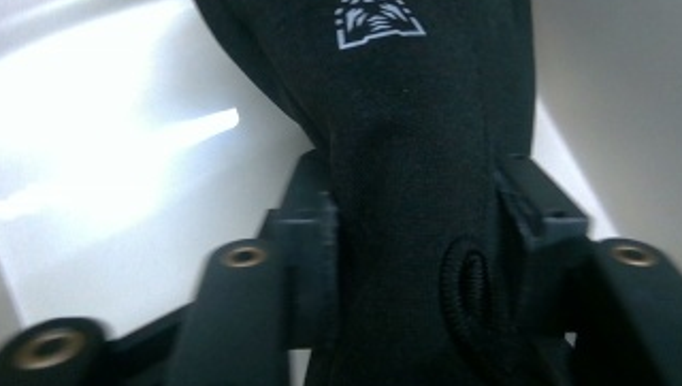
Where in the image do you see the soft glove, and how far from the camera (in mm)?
[427,148], 87 mm

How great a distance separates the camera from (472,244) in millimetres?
82

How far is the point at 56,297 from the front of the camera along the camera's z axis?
6.65 inches

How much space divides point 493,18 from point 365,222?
0.220 ft

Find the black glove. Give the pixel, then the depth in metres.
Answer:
[427,94], 0.090 metres

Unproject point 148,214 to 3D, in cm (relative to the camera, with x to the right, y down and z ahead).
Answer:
(-7.1, 0.8, 17.6)

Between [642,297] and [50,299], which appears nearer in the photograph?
[642,297]

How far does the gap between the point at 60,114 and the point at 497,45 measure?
15.9 centimetres

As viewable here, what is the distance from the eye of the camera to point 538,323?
0.081 metres

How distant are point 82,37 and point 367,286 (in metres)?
0.166

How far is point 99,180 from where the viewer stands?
17.7cm

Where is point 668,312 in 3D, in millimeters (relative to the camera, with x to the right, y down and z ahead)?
(45, 16, 59)

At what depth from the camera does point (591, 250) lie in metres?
0.074

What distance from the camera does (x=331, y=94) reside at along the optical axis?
0.093m

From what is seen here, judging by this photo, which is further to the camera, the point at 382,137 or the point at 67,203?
the point at 67,203

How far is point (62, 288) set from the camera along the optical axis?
17.0 centimetres

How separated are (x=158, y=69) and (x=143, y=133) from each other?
0.026m

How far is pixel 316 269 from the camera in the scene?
0.083m

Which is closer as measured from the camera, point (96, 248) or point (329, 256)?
point (329, 256)
